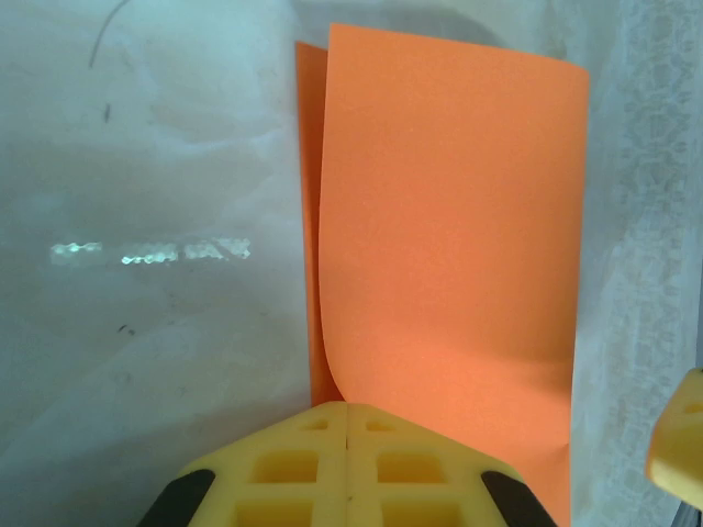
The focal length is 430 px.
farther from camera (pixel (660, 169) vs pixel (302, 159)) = pixel (660, 169)
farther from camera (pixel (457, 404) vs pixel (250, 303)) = pixel (457, 404)
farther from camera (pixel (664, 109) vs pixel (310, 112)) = pixel (664, 109)
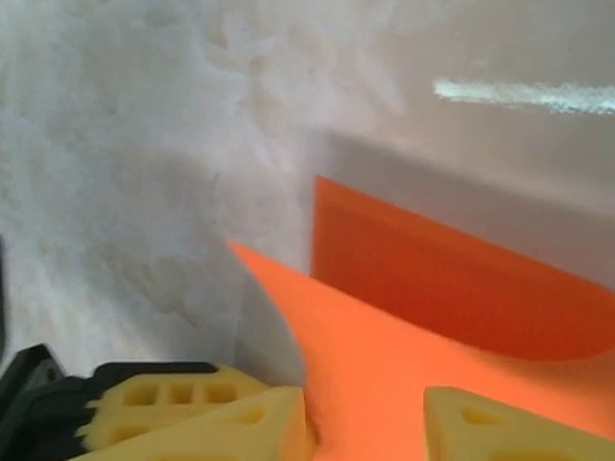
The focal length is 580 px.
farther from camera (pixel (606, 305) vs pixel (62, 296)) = pixel (62, 296)
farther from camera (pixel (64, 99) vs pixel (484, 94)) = pixel (64, 99)
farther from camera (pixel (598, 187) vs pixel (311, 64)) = pixel (311, 64)
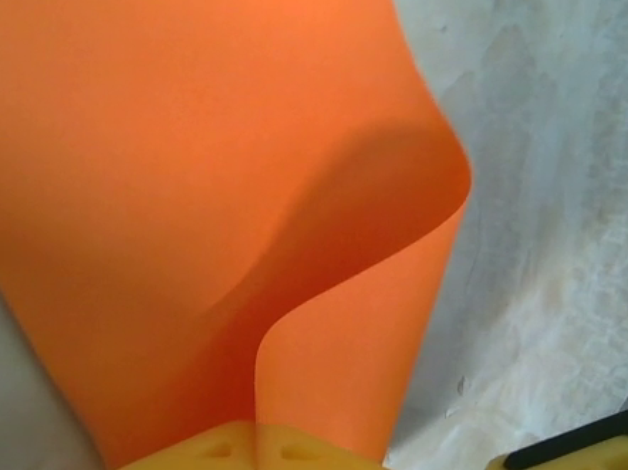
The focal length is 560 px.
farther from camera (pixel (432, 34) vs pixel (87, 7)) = pixel (432, 34)
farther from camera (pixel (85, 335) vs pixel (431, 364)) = pixel (431, 364)
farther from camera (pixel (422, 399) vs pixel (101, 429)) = pixel (422, 399)
